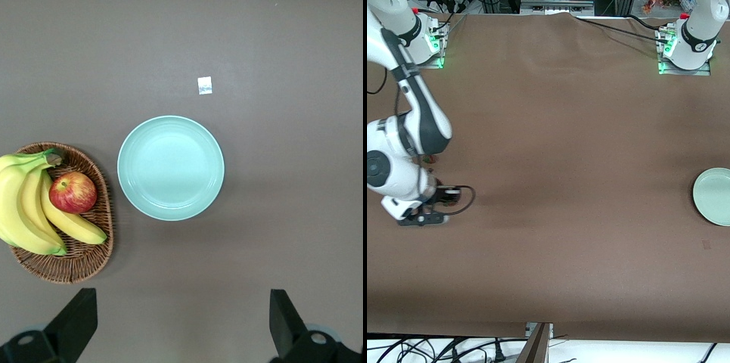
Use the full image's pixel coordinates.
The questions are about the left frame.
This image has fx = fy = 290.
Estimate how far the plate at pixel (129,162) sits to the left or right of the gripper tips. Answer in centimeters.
Close to 13.0 centimeters left.
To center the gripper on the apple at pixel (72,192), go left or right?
Pretty sure it's left.
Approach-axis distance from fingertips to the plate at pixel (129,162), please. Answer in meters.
0.398 meters from the fingertips.
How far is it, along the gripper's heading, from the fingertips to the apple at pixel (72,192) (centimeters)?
Looks like 33.9 centimeters.
